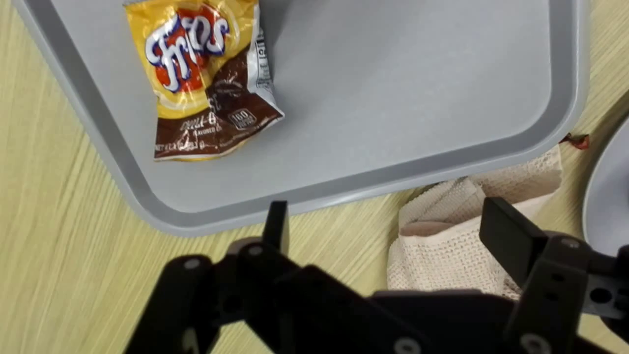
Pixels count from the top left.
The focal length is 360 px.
Quick one: depth of the spot at pixel (85,123)? Report lengths in centimeters. No need to be exact.
32 centimetres.
Report the depth value at the spot at pixel (317,245). Report lengths in centimeters. No need to be exact.
38 centimetres.
Give the depth of the spot at pixel (161,189) relative to the camera. Report lengths in centimeters. No need to be exact.
36 centimetres.
i need the depth for the spot at pixel (522,229)
Report lengths in centimeters. No need to be exact.
13 centimetres.
